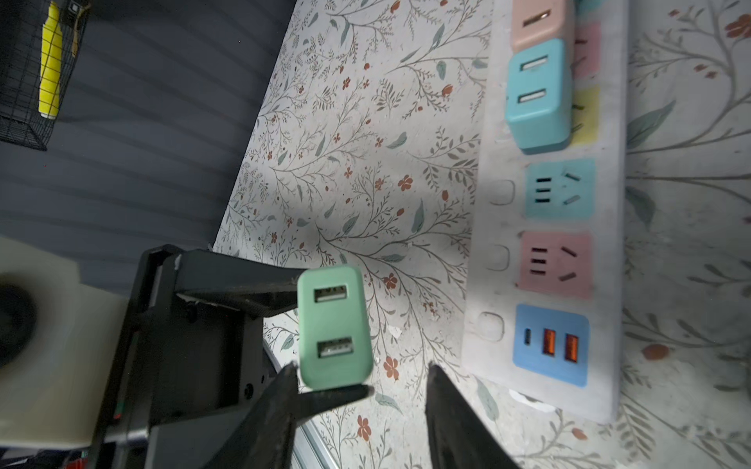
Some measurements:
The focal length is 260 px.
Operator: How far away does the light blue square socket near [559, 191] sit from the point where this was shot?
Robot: 15.8 cm.
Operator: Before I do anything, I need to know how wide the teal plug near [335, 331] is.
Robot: 2.5 cm.
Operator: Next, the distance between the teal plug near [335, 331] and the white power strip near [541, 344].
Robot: 12.9 cm.
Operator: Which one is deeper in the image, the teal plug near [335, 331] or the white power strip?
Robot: The white power strip.
